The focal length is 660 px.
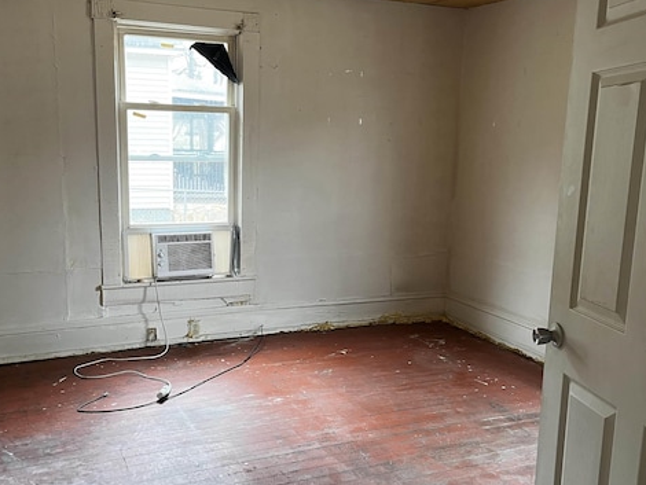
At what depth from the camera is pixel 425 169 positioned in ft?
18.0

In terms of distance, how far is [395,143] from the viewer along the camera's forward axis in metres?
5.33

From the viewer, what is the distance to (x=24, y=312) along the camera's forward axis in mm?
4237

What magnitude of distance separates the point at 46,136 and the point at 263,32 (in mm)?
1655

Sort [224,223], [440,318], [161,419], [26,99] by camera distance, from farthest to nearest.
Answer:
[440,318]
[224,223]
[26,99]
[161,419]

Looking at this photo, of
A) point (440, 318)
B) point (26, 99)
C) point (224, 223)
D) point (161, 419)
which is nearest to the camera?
point (161, 419)

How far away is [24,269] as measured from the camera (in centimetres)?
421

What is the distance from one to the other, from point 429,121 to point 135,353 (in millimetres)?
2921

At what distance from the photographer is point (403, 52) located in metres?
5.26

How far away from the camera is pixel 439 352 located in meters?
4.81

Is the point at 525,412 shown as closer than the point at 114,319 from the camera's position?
Yes

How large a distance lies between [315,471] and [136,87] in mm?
2832

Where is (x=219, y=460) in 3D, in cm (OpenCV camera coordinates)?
(-49, 103, 305)

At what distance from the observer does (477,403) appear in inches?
152

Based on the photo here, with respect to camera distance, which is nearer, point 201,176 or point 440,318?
point 201,176

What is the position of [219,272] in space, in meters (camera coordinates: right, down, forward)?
(-0.77, 0.22, 4.87)

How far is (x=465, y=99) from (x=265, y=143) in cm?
173

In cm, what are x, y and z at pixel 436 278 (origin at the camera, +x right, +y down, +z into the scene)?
(96, 31, 568)

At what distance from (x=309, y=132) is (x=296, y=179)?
1.19 ft

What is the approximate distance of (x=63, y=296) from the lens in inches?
171

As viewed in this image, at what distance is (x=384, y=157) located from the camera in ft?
17.4

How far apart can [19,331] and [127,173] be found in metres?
1.26

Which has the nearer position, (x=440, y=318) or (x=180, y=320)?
(x=180, y=320)
